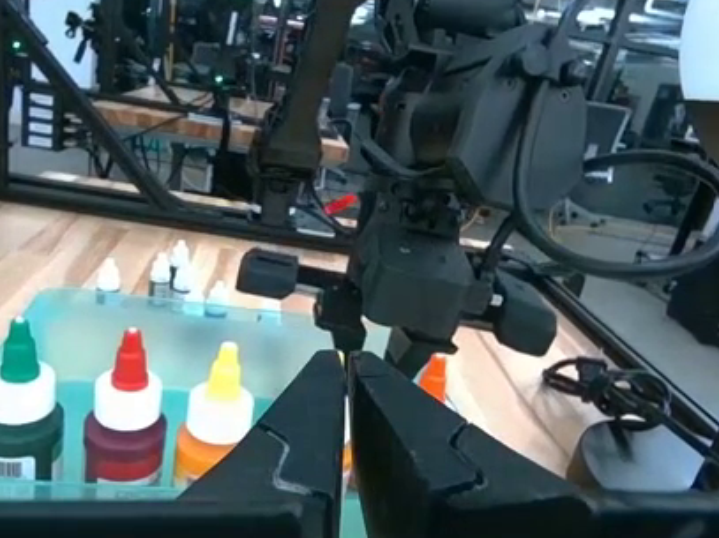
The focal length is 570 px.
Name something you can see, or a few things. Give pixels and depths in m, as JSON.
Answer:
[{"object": "yellow-topped bottle", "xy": [216, 422], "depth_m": 0.226}, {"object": "green-topped bottle", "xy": [18, 410], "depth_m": 0.212}, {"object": "red-topped bottle", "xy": [126, 418], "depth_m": 0.222}]

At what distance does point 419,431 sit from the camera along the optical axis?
0.246ft

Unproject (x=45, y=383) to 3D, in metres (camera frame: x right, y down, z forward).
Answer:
(-0.128, 0.047, 0.220)

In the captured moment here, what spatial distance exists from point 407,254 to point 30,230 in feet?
1.788

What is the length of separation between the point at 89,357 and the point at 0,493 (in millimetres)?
167

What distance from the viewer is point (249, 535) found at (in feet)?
0.109

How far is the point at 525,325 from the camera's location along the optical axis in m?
0.331

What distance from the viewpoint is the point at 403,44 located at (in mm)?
304

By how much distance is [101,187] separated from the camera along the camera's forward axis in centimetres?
79.2

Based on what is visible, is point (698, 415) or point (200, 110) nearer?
point (698, 415)

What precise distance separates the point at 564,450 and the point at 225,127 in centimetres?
155.4

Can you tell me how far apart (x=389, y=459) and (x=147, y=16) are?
2.402m

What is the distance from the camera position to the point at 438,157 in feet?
0.906

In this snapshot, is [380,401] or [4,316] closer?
[380,401]

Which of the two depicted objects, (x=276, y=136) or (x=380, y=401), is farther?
(x=276, y=136)

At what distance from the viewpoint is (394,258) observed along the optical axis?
28.4cm

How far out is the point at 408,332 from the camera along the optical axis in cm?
34.2

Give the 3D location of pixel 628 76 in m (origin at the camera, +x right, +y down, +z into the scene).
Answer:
(2.083, -1.502, 4.747)
